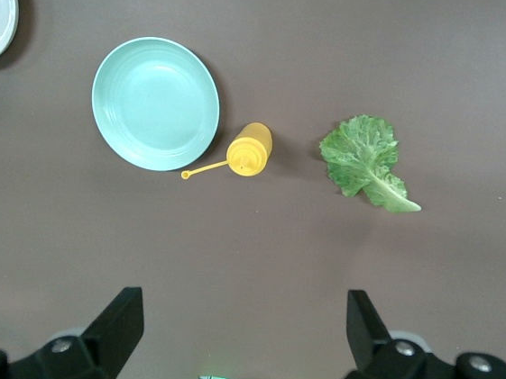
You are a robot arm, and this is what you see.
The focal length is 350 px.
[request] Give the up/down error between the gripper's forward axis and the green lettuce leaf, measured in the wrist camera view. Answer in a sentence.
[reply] For the arm to point straight at the green lettuce leaf, its up/down shift in the gripper's own frame is 44mm up.
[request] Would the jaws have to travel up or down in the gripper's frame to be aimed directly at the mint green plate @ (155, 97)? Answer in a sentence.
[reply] In the gripper's own frame, pointing straight at the mint green plate @ (155, 97) requires the gripper to move up.
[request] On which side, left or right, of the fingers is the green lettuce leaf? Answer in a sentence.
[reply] To grasp the green lettuce leaf, the jaws have to slide right.
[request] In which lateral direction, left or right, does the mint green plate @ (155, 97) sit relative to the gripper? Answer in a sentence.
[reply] To reach the mint green plate, the hand has to go left.
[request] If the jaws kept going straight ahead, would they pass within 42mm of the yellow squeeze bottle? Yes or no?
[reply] no
